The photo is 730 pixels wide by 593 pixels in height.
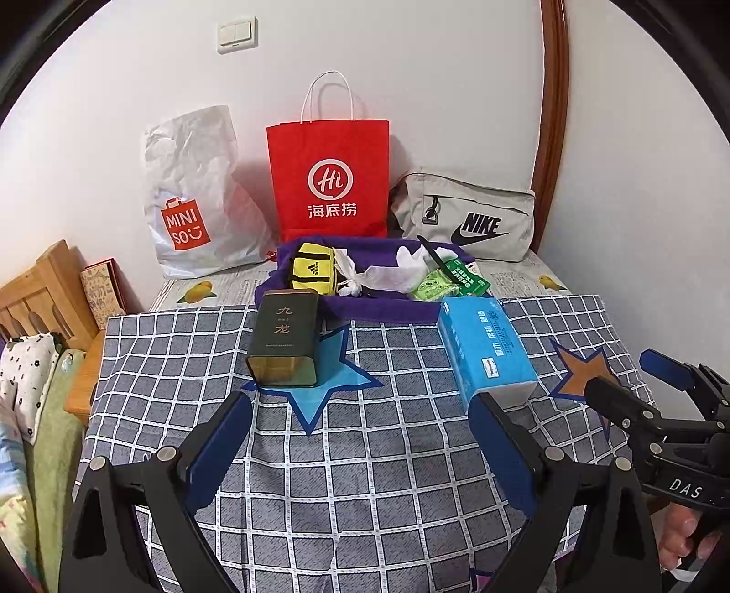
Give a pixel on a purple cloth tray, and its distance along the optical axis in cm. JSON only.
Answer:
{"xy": [378, 308], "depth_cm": 40.6}

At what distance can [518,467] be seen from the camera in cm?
6.5

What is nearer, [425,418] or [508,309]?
[425,418]

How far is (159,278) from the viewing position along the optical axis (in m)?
0.661

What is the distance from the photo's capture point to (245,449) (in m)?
0.258

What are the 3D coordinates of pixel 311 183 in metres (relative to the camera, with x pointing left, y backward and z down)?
(0.094, -0.489, -0.257)

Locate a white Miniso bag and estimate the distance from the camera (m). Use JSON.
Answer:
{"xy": [196, 200], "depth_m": 0.387}

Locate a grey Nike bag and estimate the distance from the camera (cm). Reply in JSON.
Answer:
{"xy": [465, 219], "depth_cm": 53.1}

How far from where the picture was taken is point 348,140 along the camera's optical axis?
0.439m

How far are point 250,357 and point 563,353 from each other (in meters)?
0.465

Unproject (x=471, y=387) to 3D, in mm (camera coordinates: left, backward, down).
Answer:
(-120, -281, 77)

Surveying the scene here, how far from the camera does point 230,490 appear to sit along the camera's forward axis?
0.742 feet

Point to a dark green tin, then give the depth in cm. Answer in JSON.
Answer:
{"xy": [285, 340], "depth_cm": 30.9}

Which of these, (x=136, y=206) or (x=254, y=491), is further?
(x=136, y=206)

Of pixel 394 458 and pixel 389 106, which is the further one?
pixel 389 106

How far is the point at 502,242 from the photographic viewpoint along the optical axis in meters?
0.553

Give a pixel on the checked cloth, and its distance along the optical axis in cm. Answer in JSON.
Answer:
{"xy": [388, 456], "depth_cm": 26.6}

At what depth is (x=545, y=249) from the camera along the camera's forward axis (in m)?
0.718

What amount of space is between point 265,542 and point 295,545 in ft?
0.099

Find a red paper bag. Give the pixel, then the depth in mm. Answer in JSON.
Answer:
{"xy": [330, 178], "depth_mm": 486}

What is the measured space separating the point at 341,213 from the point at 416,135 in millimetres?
279

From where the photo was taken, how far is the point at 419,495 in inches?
9.27

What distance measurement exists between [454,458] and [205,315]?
0.406 m
